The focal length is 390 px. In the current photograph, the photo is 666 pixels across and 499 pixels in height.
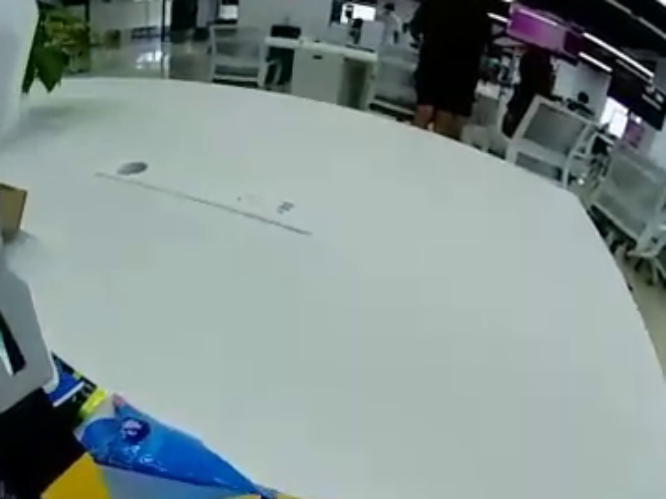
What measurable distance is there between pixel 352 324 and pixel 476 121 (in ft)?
8.842

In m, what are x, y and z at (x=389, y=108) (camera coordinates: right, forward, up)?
(0.463, 2.897, 1.103)

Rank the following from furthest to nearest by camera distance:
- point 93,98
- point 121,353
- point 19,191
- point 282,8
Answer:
point 282,8
point 93,98
point 19,191
point 121,353

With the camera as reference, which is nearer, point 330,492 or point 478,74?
point 330,492

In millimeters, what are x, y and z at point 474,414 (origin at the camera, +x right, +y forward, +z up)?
(101, 240, -108)

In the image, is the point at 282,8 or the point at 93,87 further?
the point at 282,8

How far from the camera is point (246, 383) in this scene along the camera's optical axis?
0.740 feet

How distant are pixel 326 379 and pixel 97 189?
0.355m

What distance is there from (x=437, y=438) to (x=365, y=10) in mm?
6052

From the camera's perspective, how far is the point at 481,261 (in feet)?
1.369

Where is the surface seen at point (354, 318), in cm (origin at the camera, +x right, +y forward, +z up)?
(1.7, 29.7, -5.3)

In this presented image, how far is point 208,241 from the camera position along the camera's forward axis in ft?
1.133

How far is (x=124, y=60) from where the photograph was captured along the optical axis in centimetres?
439.6

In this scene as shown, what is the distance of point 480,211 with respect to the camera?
538 mm

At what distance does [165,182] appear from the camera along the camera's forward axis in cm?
43.5

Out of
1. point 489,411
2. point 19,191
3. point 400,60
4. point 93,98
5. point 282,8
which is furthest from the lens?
point 282,8

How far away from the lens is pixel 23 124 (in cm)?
61.9

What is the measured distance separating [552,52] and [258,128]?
9.433 feet

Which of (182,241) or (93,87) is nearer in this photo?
(182,241)

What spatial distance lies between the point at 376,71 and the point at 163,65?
3127 millimetres

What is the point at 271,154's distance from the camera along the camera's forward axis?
0.558 metres

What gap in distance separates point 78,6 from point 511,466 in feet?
23.608

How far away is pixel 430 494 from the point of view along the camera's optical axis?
186 millimetres
